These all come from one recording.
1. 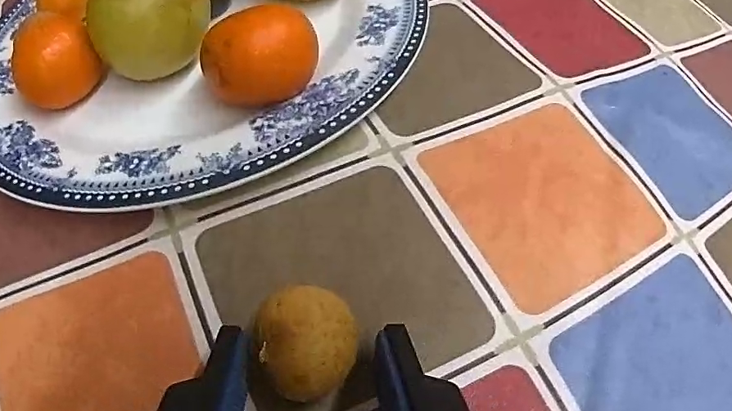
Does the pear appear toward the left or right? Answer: Left.
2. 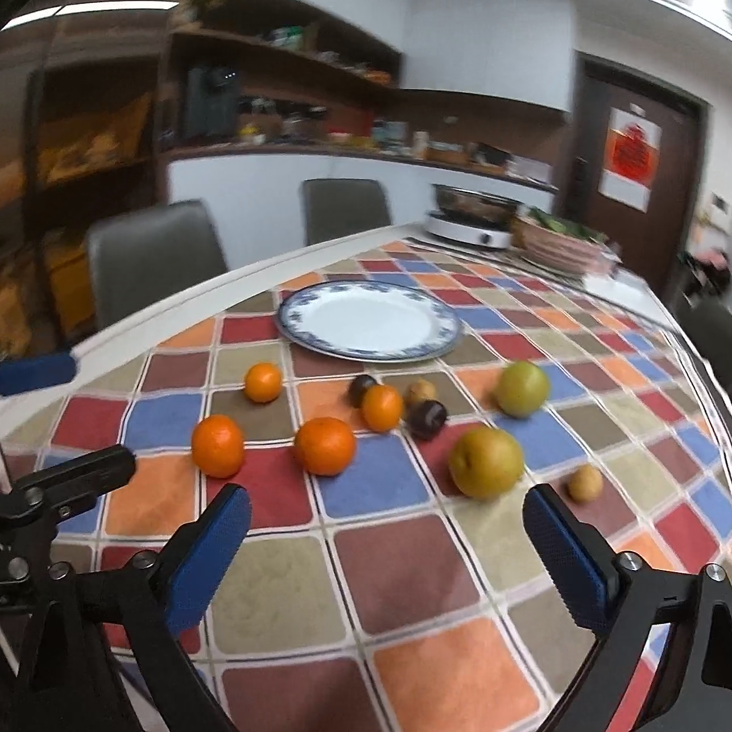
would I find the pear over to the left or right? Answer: Right.
